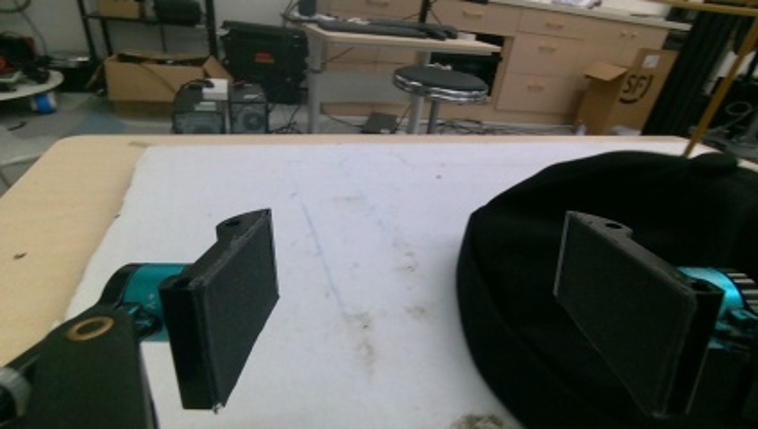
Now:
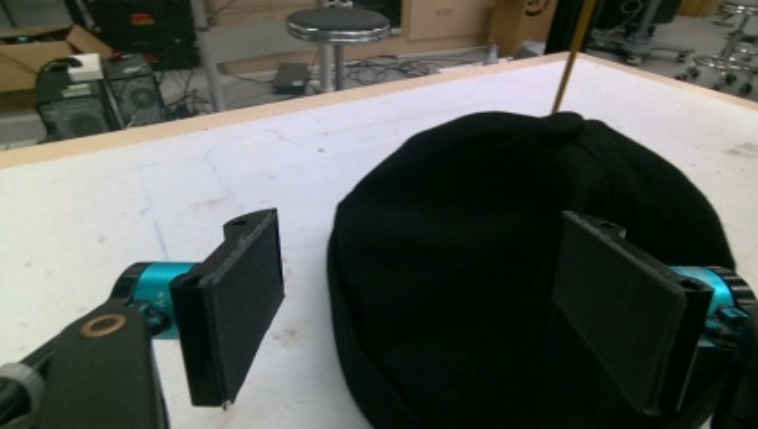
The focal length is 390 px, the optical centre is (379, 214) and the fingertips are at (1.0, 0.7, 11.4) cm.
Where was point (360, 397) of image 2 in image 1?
[488, 370]
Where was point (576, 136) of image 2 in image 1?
[730, 172]
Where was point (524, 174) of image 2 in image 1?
[673, 199]
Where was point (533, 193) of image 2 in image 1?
[681, 217]
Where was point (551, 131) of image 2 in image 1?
[705, 165]
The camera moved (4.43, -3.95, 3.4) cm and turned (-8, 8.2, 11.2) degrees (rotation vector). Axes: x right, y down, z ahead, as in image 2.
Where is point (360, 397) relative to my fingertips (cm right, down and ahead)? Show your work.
Same point in image 1: (488, 370)
Lens distortion: small
Corrected for the turn = (488, 370) rotated by (8, -8.2, -11.2) degrees = (448, 289)
Disparity in y = 289 − 397 = -108 px
Pixels from centre = 289 − 214 = 75 px
Depth = (focal length × move down − pixels from centre × move ahead) ÷ disparity = (390 × (-3.95) − 75 × 3.4) ÷ (-108) = (-1540.5 − 255) ÷ (-108) = -1795.5 ÷ (-108) = 16.6 cm
Right of the camera = (x − centre x) × depth ÷ focal length = (360 − 379) × 16.6 ÷ 390 = -0.8 cm
Down from the camera = (y − centre y) × depth ÷ focal length = (397 − 214) × 16.6 ÷ 390 = 7.8 cm
From the fingertips = (right, down, depth) − fingertips = (-0.8, 7.8, 16.6) − (1.0, 0.7, 11.4) = (-1.8, 7.1, 5.2) cm
Would closing now pinch that exact spot? no
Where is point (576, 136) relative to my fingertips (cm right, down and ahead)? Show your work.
Same point in image 1: (730, 172)
Lens distortion: small
Corrected for the turn = (730, 172) rotated by (8, -8.2, -11.2) degrees = (632, 65)
Disparity in y = 65 − 136 = -71 px
Pixels from centre = 65 − 214 = -149 px
Depth = (focal length × move down − pixels from centre × move ahead) ÷ disparity = (390 × (-3.95) − (-149) × 3.4) ÷ (-71) = (-1540.5 − (-506.6)) ÷ (-71) = -1033.9 ÷ (-71) = 14.6 cm
Right of the camera = (x − centre x) × depth ÷ focal length = (576 − 379) × 14.6 ÷ 390 = 7.4 cm
Down from the camera = (y − centre y) × depth ÷ focal length = (136 − 214) × 14.6 ÷ 390 = -2.9 cm
From the fingertips = (right, down, depth) − fingertips = (7.4, -2.9, 14.6) − (1.0, 0.7, 11.4) = (6.4, -3.6, 3.2) cm
Would closing now pinch that exact spot? no
